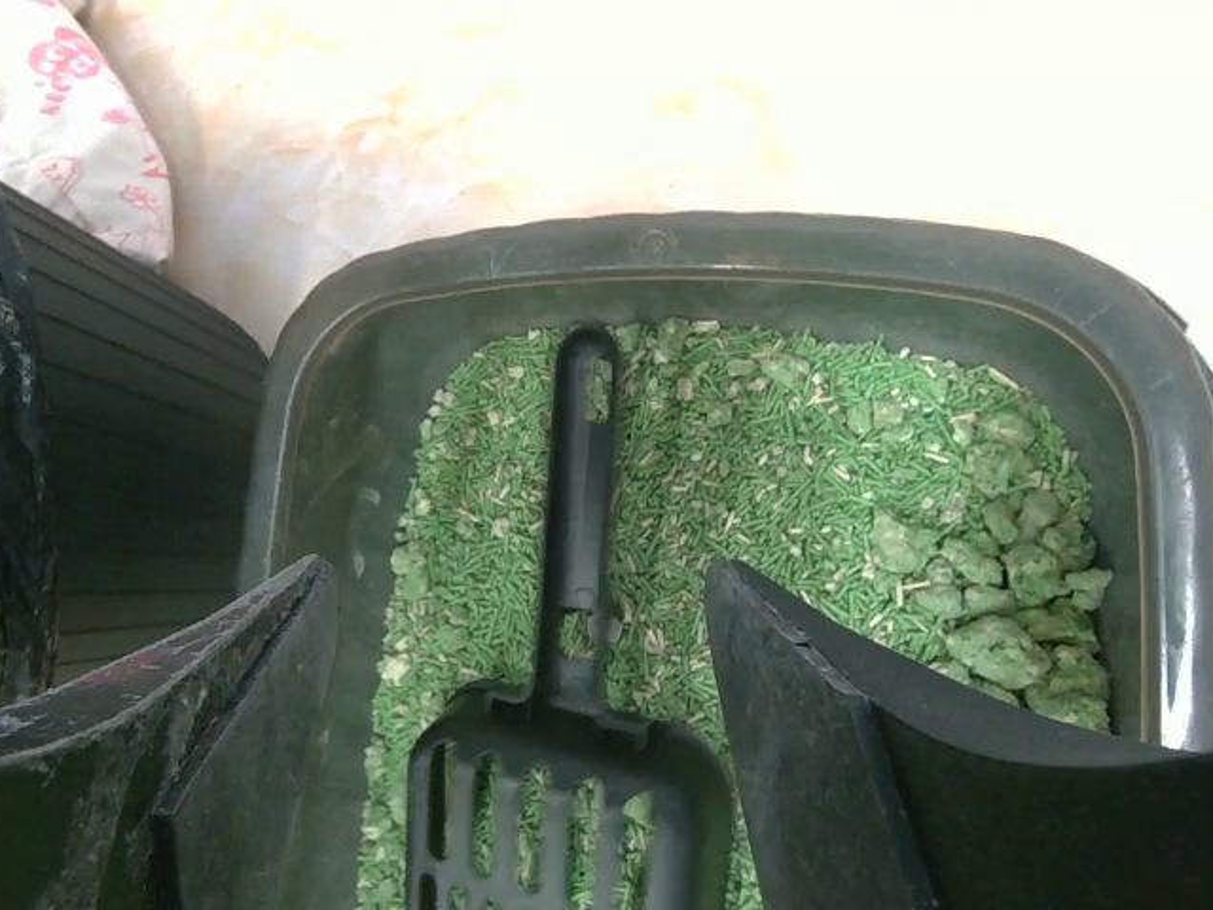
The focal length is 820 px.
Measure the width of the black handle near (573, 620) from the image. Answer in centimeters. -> Somewhere near 2.0 cm.
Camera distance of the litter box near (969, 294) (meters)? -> Roughly 0.162 m from the viewpoint.
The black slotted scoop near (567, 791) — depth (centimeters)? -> Approximately 22.6 cm.
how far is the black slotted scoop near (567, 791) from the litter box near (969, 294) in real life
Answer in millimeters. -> About 160 mm.
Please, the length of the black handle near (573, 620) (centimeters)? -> close to 11.7 cm
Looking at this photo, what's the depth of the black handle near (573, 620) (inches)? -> Somewhere near 9.7 in.
